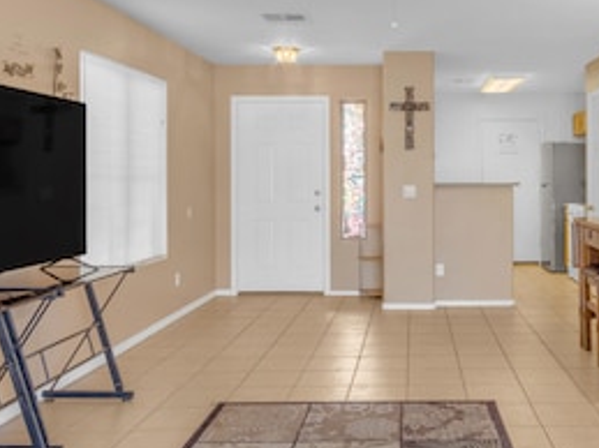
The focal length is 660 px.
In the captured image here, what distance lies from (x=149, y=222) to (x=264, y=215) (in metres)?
1.67

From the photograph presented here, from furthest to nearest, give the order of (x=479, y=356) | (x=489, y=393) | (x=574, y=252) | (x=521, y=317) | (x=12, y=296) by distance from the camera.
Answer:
(x=574, y=252) → (x=521, y=317) → (x=479, y=356) → (x=489, y=393) → (x=12, y=296)

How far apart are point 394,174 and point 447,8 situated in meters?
2.03

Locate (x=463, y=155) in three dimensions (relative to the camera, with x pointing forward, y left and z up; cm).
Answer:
(883, -228, 94)

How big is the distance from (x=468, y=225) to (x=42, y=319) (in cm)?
373

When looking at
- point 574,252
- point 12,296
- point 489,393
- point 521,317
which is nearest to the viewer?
point 12,296

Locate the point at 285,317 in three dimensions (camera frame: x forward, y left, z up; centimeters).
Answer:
(601, 7, -81)

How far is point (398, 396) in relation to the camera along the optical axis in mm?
3760

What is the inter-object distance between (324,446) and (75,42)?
280 centimetres

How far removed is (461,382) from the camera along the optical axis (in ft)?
12.9

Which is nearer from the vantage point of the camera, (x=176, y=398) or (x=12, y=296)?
(x=12, y=296)

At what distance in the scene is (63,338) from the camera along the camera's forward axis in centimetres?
418

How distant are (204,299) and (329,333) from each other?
1.89m

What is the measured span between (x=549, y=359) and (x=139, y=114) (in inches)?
140

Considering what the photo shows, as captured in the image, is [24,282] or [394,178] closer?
[24,282]

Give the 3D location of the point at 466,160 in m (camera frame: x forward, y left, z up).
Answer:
(8.84, -2.31, 0.87)

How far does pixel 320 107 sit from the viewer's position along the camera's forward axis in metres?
6.86

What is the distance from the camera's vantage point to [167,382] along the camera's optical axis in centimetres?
429

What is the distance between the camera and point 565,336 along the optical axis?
487 centimetres

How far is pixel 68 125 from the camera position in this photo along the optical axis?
3605 mm

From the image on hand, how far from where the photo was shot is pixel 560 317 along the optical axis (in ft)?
18.1

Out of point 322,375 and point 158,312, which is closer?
point 322,375

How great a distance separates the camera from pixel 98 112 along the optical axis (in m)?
4.76
